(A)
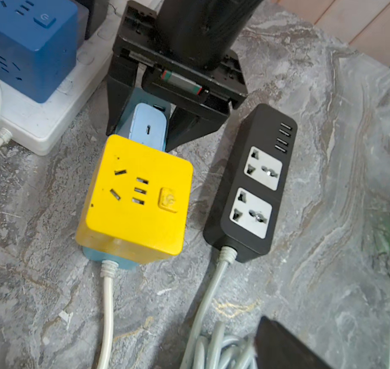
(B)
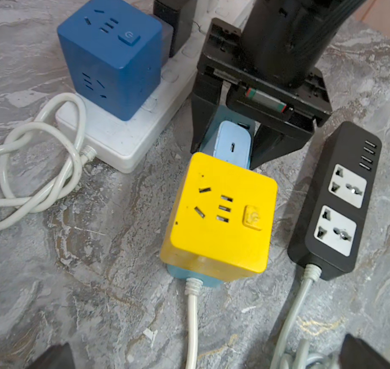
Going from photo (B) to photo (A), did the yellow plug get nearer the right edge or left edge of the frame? left edge
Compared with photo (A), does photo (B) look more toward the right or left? left
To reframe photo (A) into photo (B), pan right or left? left
